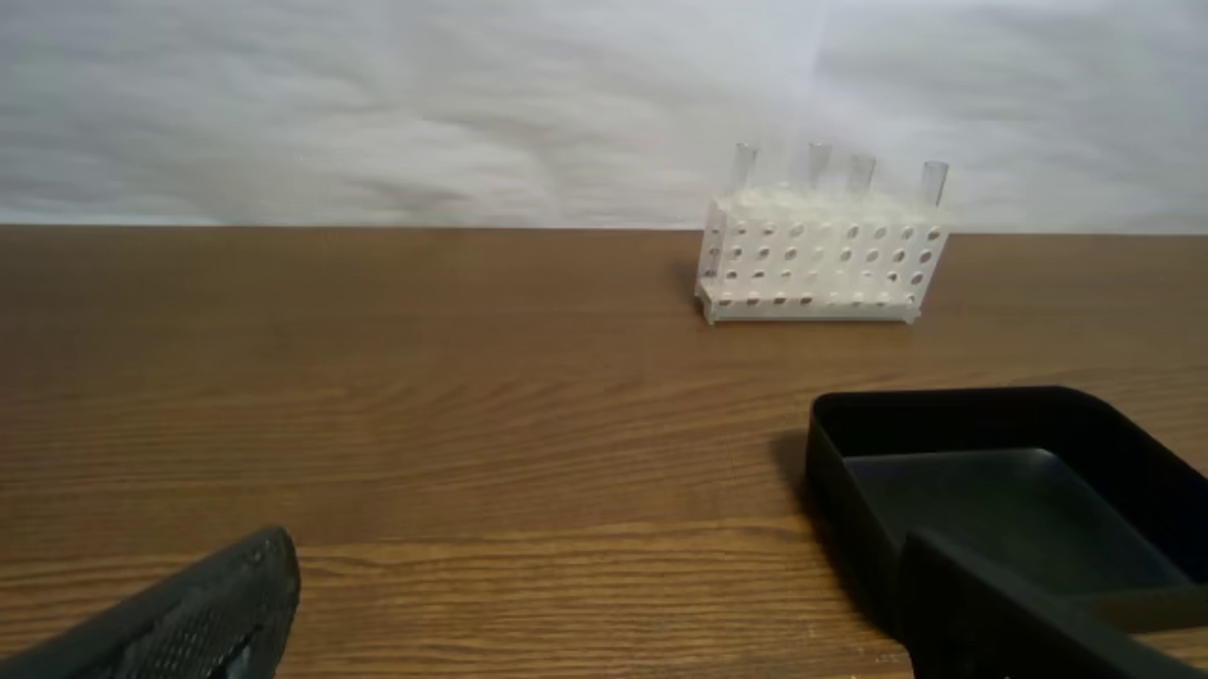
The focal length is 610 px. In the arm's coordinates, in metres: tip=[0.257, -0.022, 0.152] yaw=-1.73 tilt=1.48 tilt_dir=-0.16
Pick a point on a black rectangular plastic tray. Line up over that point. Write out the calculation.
Black rectangular plastic tray: at (1022, 470)
Where the gripper would land: below the picture
Gap right in the picture ≈ 0.255 m
Gap up in the picture ≈ 0.205 m
Picture right, in the arm's axes = (cos(yaw), sin(yaw)) = (cos(-1.73), sin(-1.73)) = (-0.159, -0.987)
Picture up, in the arm's axes = (-sin(yaw), cos(yaw)) = (0.987, -0.159)
Move = gap right × picture right + gap up × picture up = 0.255 × (-0.159, -0.987) + 0.205 × (0.987, -0.159) = (0.162, -0.284) m
New position = tip + move = (0.257, -0.022) + (0.162, -0.284) = (0.419, -0.306) m
Distance to move = √(0.162² + (-0.284)²) = 0.327 m
Lined up before moving (within 0.02 m)? 0.327 ≥ 0.02, so no
